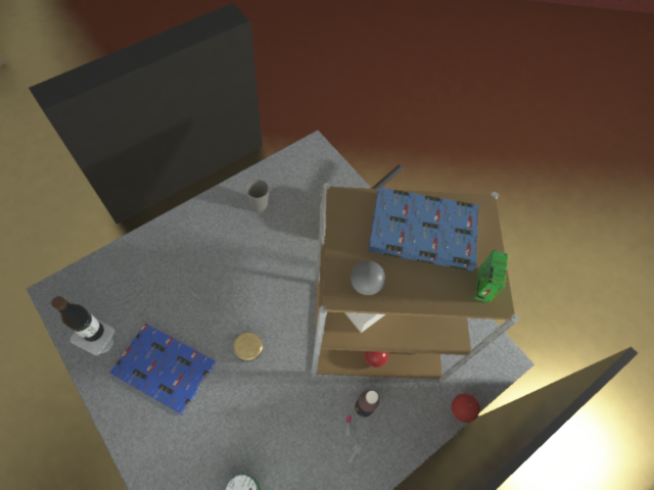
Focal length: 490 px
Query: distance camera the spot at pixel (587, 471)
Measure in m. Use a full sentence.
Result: Measured from the camera, the spot at pixel (587, 471) is 2.04 m away.
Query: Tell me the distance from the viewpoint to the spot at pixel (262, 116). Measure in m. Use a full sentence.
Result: The photo places the spot at pixel (262, 116) at a depth of 2.83 m.
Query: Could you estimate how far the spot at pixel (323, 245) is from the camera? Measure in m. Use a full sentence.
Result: The spot at pixel (323, 245) appears at a camera distance of 1.32 m.
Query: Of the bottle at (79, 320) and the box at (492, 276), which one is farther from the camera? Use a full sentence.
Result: From the camera's viewpoint, the farther of the box at (492, 276) and the bottle at (79, 320) is the bottle.
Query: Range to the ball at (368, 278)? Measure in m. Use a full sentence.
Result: The z-distance from the camera to the ball at (368, 278) is 0.91 m.
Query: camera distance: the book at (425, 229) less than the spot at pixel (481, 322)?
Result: yep
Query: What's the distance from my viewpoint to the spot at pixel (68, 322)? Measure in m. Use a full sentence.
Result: From where the picture was taken, the spot at pixel (68, 322) is about 1.22 m away.
